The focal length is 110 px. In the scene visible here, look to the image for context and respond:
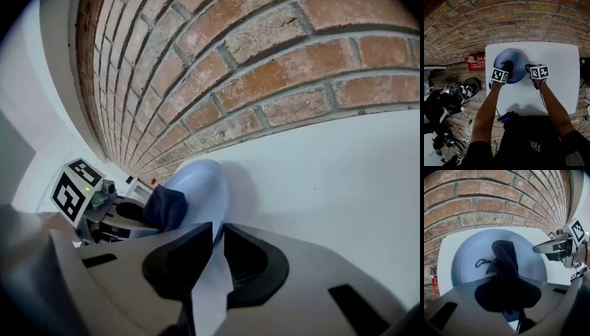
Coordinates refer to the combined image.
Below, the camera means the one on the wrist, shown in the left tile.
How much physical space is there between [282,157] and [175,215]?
202 mm

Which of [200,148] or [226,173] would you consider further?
[200,148]

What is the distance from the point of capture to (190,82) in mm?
183

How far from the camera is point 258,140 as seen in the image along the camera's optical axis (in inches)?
8.37

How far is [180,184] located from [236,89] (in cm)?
22.7

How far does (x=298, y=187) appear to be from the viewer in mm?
110

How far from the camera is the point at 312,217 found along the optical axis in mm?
79

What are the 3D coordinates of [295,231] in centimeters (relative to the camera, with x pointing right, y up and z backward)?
(8.5, -6.5, -8.3)

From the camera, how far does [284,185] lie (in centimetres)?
12.5

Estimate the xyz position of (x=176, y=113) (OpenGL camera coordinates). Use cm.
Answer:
(-8.7, 13.9, -26.2)

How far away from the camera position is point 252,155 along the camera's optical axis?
199mm

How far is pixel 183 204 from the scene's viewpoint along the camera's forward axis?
194mm

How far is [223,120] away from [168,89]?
145 mm

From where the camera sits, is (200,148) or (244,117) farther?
(200,148)

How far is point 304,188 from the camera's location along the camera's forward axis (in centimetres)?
10.4

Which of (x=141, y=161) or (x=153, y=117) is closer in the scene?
(x=153, y=117)

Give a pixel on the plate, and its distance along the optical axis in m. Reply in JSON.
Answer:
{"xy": [198, 190], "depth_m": 0.205}

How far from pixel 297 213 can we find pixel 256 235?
0.198 ft
